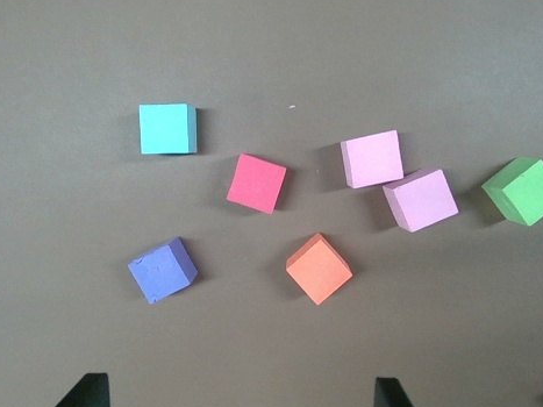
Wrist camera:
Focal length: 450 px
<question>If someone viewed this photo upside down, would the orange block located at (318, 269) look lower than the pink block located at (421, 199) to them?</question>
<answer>no</answer>
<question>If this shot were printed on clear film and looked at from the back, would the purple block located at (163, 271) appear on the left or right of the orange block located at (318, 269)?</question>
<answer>right</answer>
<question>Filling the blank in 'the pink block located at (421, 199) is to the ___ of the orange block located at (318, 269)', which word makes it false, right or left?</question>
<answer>left</answer>
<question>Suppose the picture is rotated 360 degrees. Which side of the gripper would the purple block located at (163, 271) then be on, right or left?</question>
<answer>left</answer>
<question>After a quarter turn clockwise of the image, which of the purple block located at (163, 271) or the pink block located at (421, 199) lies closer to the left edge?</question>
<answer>the purple block</answer>
